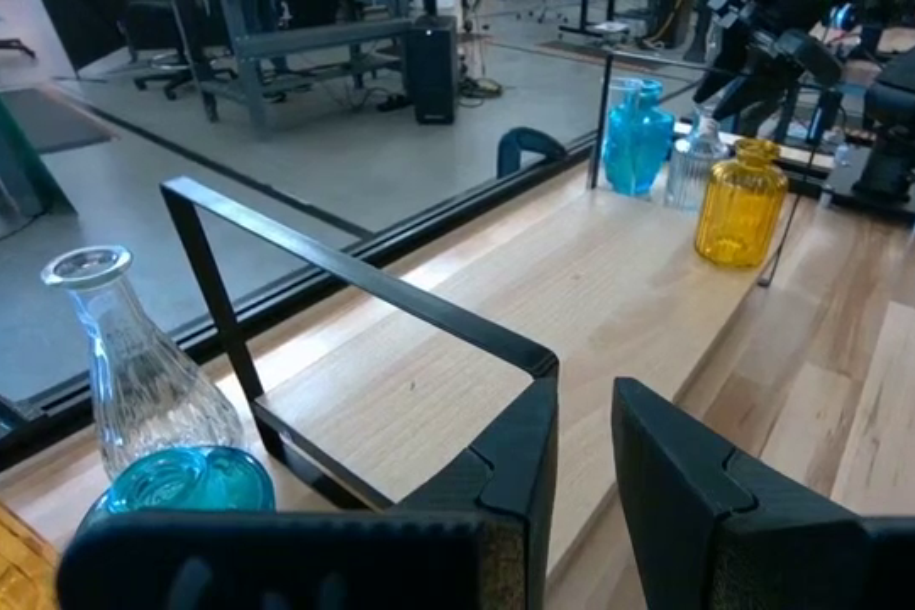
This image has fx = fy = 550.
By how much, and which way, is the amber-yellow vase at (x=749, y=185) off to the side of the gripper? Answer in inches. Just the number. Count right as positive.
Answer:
+6.1
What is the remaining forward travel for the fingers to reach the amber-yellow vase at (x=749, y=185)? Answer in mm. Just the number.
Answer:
344
